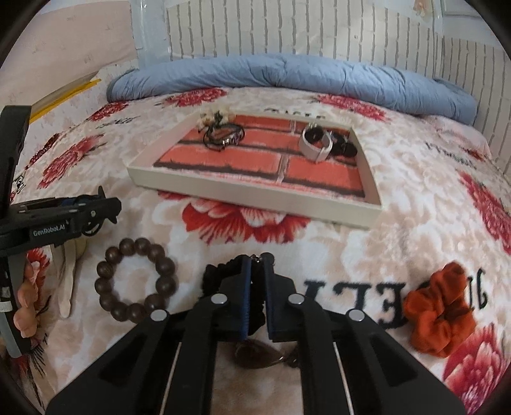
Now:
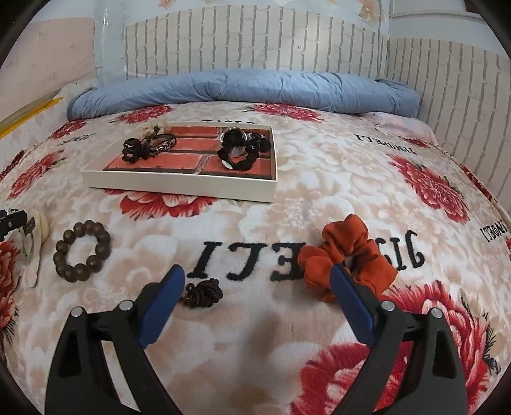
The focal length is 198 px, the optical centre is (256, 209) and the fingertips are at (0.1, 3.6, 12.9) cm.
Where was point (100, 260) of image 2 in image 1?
[163, 300]
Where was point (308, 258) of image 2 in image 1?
[420, 313]
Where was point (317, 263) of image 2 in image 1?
[427, 319]
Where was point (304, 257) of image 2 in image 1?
[412, 309]
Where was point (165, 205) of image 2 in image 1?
[246, 223]
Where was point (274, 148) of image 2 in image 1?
[365, 157]
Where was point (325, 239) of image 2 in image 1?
[432, 289]
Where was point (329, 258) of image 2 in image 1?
[434, 311]
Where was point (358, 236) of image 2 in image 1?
[461, 289]
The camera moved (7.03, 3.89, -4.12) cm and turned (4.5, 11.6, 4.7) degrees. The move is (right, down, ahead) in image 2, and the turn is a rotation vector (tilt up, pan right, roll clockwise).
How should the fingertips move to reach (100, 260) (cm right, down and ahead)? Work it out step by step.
Same point in image 1: (163, 300)
Lens distortion: significant, but it mostly cancels in the depth
Without the rotation = (163, 300) rotated by (-4.5, -11.6, -4.7) degrees = (113, 344)
Disparity in y = 344 - 260 = 84 px
Pixels from centre = 344 - 209 = 135 px
Depth = (focal length × move down - pixels from centre × move ahead) / disparity = (198 × 3.89 - 135 × (-4.12)) / 84 = (770.22 - (-556.2)) / 84 = 1326.42 / 84 = 15.8 cm
Right of the camera ≈ -16.9 cm
Down from the camera ≈ 5.6 cm
Offset = (right, down, depth) - fingertips = (-16.9, 5.6, 15.8) - (0.1, 3.6, 12.9) = (-17.0, 2.0, 2.9) cm
Between the fingers? no
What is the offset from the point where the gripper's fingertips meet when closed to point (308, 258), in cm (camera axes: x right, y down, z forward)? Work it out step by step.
Same point in image 1: (420, 313)
Lens distortion: too large to triangulate
Depth ≈ 15.5 cm
Right of the camera ≈ 4.3 cm
Down from the camera ≈ 4.1 cm
Offset = (right, down, depth) - fingertips = (4.3, 4.1, 15.5) - (0.1, 3.6, 12.9) = (4.2, 0.5, 2.6) cm
Between the fingers? no
